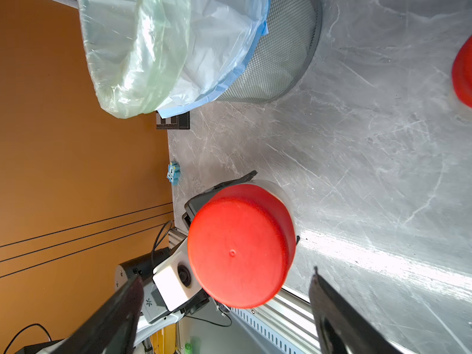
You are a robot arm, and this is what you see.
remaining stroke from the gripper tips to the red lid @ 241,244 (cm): 2.2
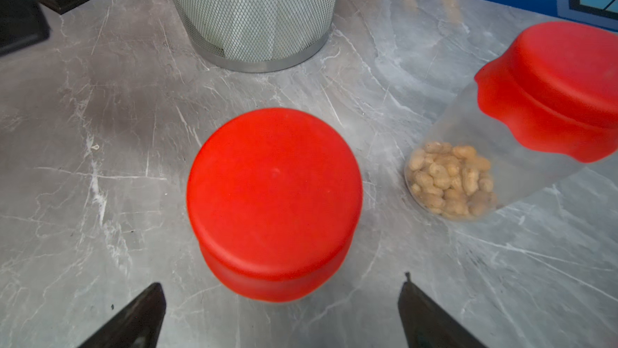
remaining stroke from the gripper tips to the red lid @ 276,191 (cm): 0.9
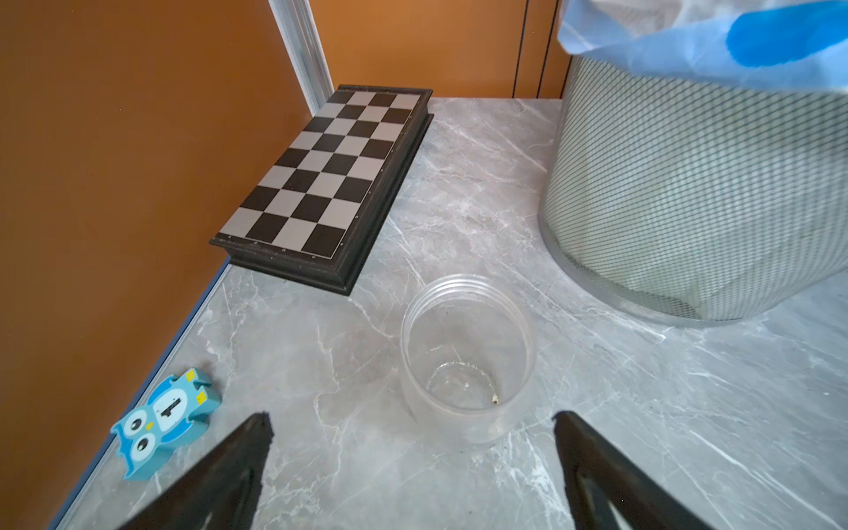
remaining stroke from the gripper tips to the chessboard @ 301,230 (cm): 22.8
